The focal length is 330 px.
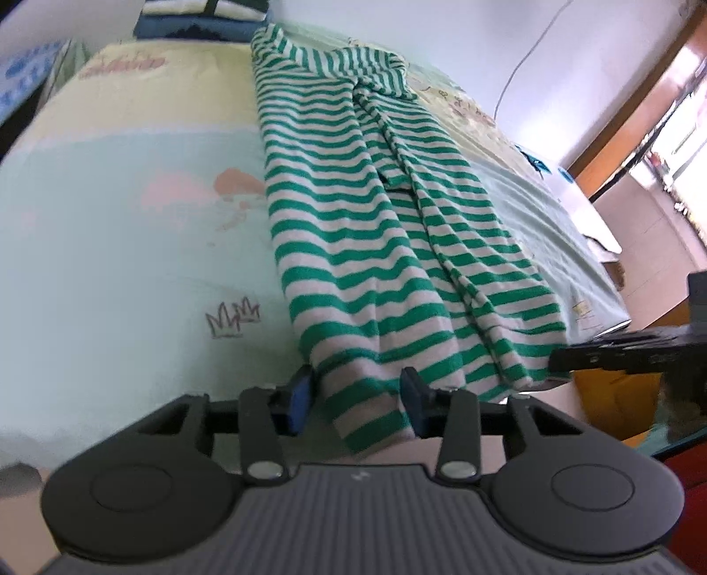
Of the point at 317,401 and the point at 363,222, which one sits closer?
the point at 317,401

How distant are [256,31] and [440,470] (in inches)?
21.93

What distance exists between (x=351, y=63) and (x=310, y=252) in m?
0.390

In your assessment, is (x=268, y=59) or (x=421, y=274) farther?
(x=268, y=59)

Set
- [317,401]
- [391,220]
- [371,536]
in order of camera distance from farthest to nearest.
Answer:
[391,220]
[317,401]
[371,536]

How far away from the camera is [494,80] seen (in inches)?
32.88

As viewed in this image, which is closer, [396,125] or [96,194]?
[96,194]

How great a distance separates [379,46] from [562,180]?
90.0 centimetres

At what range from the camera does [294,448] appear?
144mm

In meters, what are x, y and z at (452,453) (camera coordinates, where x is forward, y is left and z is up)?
(0.064, -0.019, -0.035)

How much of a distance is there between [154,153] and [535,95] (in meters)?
1.210

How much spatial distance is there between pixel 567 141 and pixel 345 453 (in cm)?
156.2

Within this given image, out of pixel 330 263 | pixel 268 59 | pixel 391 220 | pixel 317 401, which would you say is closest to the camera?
pixel 317 401

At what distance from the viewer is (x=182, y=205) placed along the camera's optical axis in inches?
7.72

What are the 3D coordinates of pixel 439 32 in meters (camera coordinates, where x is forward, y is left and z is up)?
(0.665, -0.206, 0.710)

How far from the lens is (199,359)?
150 mm

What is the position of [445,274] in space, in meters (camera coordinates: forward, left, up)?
(0.243, -0.062, 0.014)

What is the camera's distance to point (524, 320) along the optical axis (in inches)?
9.40

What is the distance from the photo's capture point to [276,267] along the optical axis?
7.86 inches

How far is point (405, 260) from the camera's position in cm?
21.0

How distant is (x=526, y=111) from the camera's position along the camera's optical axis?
969mm

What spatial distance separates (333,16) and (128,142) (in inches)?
26.18

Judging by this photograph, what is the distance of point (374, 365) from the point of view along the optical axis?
6.39 inches
